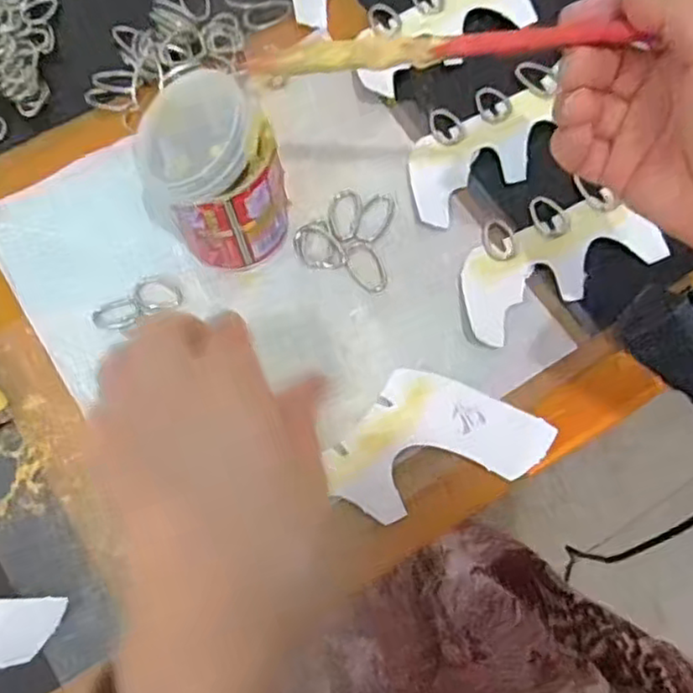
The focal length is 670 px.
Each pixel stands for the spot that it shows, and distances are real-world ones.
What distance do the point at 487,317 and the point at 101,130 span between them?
0.279m

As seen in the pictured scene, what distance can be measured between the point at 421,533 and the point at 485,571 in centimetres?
20.3

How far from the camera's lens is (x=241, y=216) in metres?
0.367

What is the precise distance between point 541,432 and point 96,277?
0.274m

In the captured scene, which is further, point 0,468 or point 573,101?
point 0,468

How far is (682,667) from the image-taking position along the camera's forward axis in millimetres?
448

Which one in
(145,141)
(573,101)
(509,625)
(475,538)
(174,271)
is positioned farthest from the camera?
(475,538)

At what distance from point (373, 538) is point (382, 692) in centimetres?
16.7

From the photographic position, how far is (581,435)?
374 millimetres

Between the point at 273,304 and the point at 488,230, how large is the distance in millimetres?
137

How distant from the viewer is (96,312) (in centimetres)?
40.1

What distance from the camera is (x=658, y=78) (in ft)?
0.979

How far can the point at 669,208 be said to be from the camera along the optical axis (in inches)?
11.30

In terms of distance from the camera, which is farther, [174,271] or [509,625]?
[509,625]

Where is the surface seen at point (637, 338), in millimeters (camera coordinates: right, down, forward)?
(128, -1, 301)

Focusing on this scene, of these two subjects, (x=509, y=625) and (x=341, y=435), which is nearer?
(x=341, y=435)

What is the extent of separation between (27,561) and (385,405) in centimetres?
21.5

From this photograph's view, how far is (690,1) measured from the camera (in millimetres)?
273

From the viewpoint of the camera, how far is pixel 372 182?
0.432 metres

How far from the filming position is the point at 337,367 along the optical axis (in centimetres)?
39.1

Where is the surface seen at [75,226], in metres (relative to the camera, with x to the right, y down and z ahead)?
(-0.164, -0.068, 0.420)

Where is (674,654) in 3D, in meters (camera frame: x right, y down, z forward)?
(0.246, 0.232, 0.470)

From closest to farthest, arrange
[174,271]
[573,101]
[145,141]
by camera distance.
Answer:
[573,101]
[145,141]
[174,271]
